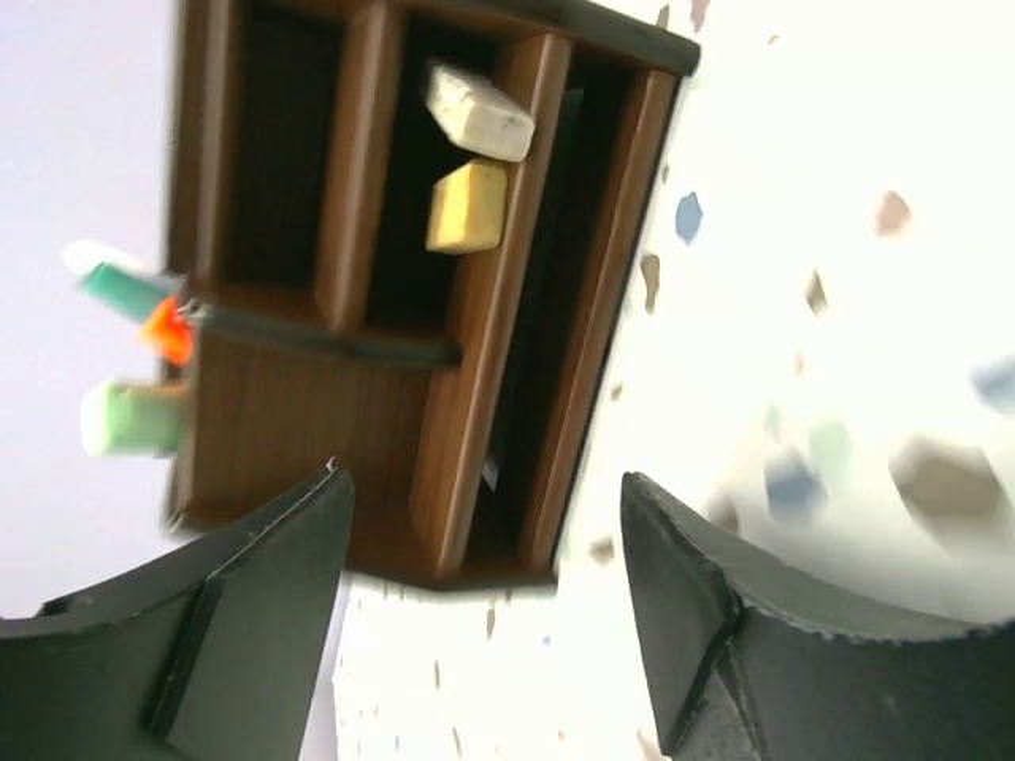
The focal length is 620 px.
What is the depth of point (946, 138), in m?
0.11
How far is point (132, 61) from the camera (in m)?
0.37
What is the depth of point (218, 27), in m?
0.18
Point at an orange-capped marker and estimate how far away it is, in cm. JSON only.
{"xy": [167, 333], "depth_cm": 19.8}
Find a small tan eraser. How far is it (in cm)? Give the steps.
Position in the image: (470, 197)
Edge pixels: (463, 253), (471, 161)
Size in pixels = √((471 − 463)² + (253 − 161)²) = 92 px
Actual size ≈ 2.6 cm
Distance = focal length × actual size ÷ size in pixels = 620 × 2.6 ÷ 92 = 17.5 cm
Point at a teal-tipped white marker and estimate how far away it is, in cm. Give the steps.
Position in the image: (129, 416)
Edge pixels: (134, 382), (134, 454)
Size in pixels = 454 − 382 = 72 px
Actual size ≈ 2.3 cm
Distance = focal length × actual size ÷ size in pixels = 620 × 2.3 ÷ 72 = 19.8 cm
